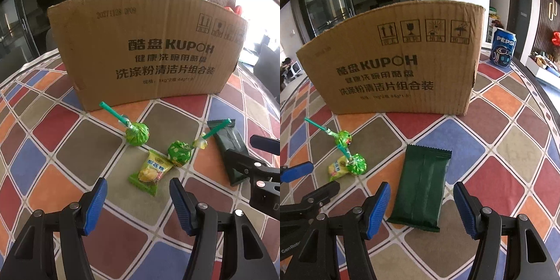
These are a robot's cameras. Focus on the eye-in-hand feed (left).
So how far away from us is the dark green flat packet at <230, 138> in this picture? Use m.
roughly 0.141 metres

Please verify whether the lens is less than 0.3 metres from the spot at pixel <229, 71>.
yes

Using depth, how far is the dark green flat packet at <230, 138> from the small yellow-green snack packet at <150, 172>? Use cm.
roughly 11.3 centimetres

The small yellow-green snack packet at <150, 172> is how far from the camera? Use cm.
roughly 12.0 centimetres

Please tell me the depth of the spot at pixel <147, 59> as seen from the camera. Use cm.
roughly 12.2 centimetres

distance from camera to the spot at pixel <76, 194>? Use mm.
roughly 121 millimetres

